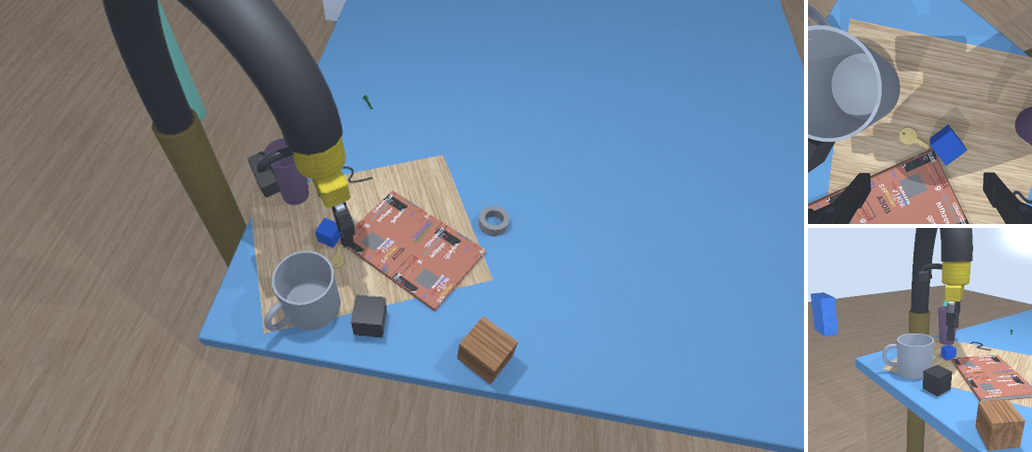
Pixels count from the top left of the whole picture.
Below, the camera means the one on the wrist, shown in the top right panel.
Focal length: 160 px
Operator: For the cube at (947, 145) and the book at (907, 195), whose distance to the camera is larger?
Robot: book
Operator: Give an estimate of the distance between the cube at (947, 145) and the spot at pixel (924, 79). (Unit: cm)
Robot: 8.8
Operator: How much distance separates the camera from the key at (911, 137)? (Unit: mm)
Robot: 218
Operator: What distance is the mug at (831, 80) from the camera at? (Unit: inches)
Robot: 8.3
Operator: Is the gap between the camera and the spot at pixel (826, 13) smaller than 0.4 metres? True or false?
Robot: false
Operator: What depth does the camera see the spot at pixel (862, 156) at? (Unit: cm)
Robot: 22.8
